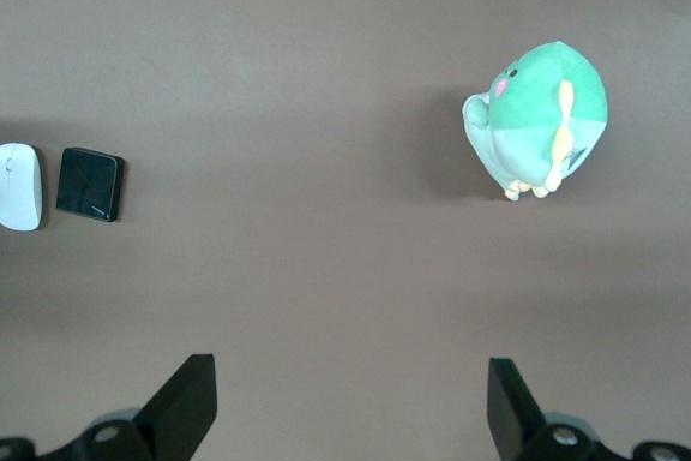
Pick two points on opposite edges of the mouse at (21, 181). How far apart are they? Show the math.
True size ≈ 11.4 cm
Edge pixels: (21, 143), (21, 231)
Size in pixels = 231 - 143 = 88 px
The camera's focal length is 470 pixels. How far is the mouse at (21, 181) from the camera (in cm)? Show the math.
Depth = focal length · true size / size in pixels = 470 · 11.4 / 88 = 60.9 cm
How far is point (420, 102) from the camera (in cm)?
56.8
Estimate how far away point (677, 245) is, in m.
0.577
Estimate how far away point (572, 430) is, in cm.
10.5
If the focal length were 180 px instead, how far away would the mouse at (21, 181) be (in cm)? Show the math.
Depth = focal length · true size / size in pixels = 180 · 11.4 / 88 = 23.3 cm
